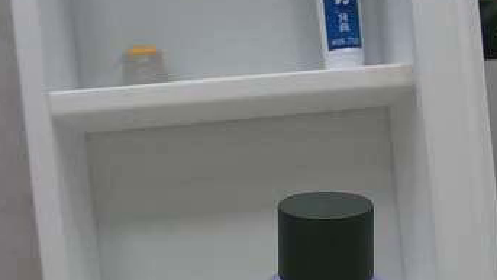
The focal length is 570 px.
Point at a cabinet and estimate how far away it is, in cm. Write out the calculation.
Position in the image: (231, 96)
Opposite edges: (32, 173), (491, 151)
Apparent size = √((491 − 32)² + (173 − 151)²) = 460 px
Physical size ≈ 31.1 cm
Depth = focal length × physical size / apparent size = 570 × 31.1 / 460 = 38.5 cm
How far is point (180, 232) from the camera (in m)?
0.482
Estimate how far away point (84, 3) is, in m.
0.459
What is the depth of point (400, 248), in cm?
50.0
